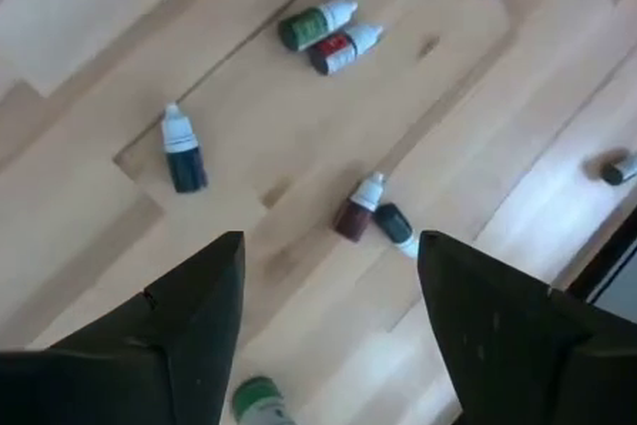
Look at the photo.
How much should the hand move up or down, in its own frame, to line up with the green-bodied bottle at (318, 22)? 4.6 cm up.
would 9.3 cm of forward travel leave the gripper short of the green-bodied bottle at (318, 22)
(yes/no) Yes.
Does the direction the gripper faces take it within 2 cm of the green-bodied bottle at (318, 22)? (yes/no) No.
